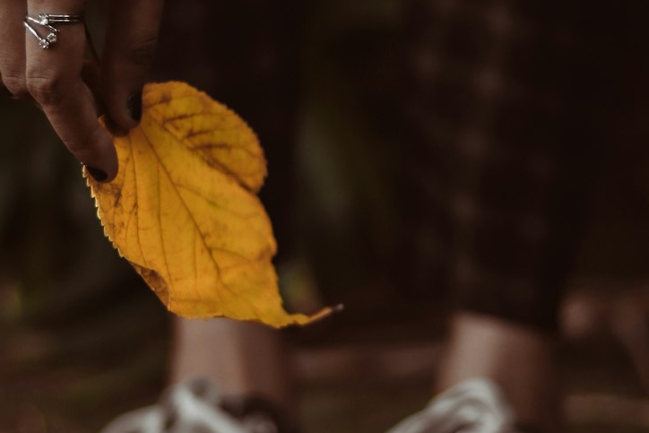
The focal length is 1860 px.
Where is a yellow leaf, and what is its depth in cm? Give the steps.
Pixel: (195, 210)
Endpoints: (147, 86), (241, 320)
Size in the image = √((241 - 147)² + (320 - 86)²) = 252 px
Real size ≈ 8.4 cm
Distance = focal length · real size / size in the image = 1860 · 8.4 / 252 = 62.0 cm
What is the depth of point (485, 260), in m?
0.878
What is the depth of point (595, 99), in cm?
87.6
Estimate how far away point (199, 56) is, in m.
0.854
